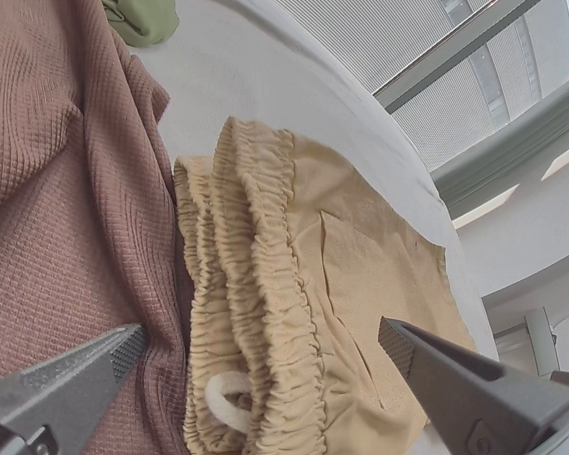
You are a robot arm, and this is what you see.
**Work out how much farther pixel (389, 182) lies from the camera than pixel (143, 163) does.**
Behind pixel (143, 163), at a greater camera distance, sits pixel (389, 182), by 36.2 centimetres.

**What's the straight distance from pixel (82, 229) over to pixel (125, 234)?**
The real-world distance between pixel (82, 229) and pixel (125, 234) is approximately 1.9 centimetres.

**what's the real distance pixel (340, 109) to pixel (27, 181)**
Measured in 3D, the distance from pixel (340, 109) to pixel (27, 181) is 47.8 centimetres.

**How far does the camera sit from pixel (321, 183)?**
The estimated depth of pixel (321, 183) from the camera is 14.5 centimetres.

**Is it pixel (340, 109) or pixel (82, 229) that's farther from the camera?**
Comparing pixel (82, 229) and pixel (340, 109), the more distant object is pixel (340, 109).

